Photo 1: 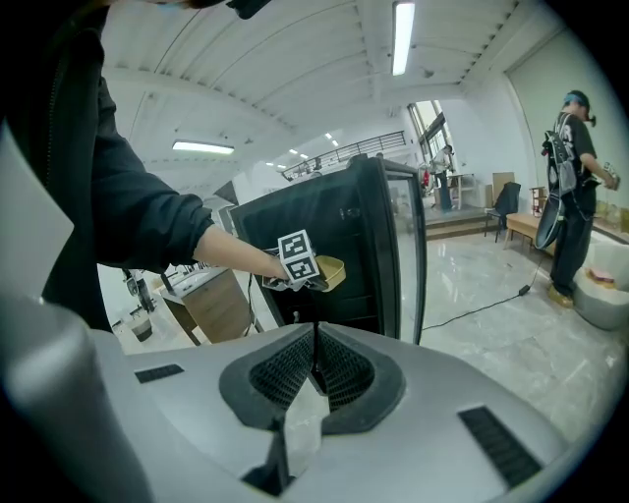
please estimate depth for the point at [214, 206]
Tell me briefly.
5.13 m or so.
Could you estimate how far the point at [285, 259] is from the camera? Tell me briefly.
That's 0.28 m.
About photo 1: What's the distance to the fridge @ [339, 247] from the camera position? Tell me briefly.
0.50 m.
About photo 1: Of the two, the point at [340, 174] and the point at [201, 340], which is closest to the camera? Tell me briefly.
Pretty sure it's the point at [340, 174].
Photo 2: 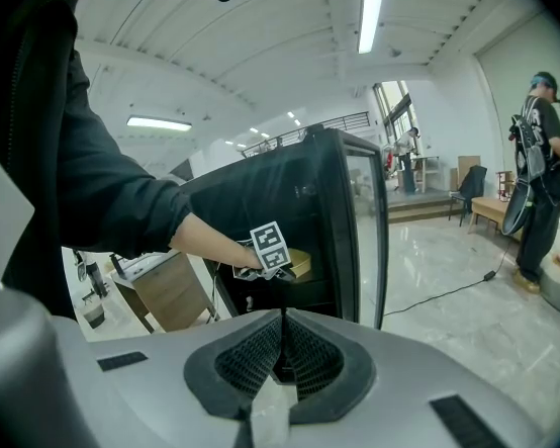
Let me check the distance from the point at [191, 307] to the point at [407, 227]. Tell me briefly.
I'd say 3.06 m.
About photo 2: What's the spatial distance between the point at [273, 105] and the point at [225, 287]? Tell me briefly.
Looks like 3.97 m.
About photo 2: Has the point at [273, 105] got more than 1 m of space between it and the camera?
Yes
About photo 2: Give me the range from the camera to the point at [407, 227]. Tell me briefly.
2.05 m from the camera.
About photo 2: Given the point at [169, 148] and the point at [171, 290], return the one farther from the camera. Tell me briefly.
The point at [169, 148] is further.
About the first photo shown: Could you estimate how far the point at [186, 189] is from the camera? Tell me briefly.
The point at [186, 189] sits about 3.54 m away.
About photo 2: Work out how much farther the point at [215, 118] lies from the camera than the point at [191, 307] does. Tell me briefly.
1.89 m behind.
